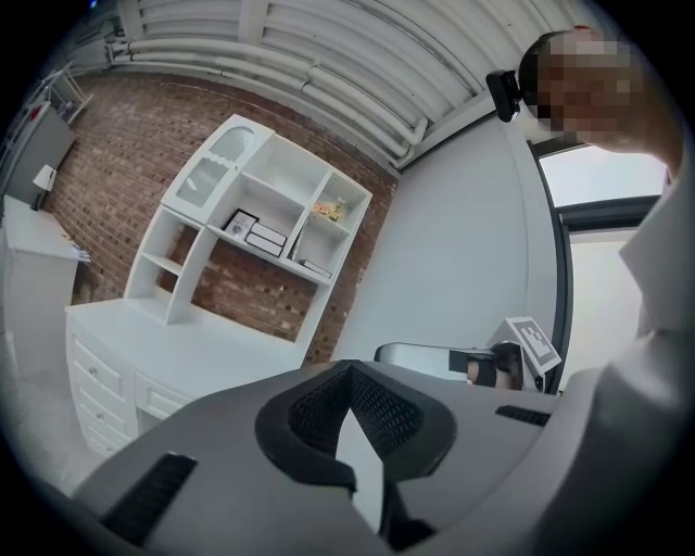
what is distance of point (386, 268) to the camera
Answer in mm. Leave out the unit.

1111

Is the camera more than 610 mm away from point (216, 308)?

Yes

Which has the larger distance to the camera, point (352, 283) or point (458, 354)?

point (352, 283)

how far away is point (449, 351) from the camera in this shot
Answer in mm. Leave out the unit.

120

